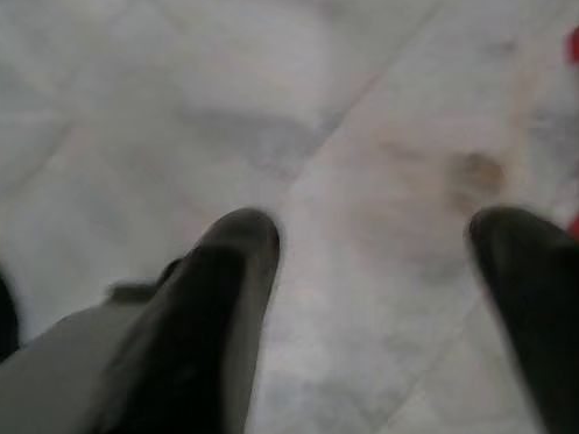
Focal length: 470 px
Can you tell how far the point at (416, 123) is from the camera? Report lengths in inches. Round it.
25
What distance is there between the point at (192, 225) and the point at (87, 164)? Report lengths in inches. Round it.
6
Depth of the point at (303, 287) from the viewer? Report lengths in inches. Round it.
26
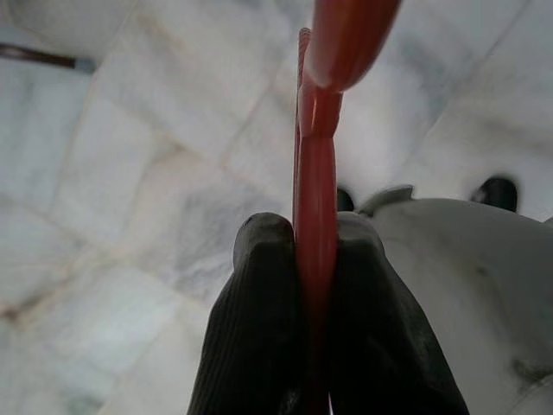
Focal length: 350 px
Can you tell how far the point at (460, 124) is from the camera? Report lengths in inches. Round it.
23
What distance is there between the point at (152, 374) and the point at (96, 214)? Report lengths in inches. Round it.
13
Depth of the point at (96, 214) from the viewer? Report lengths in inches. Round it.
26
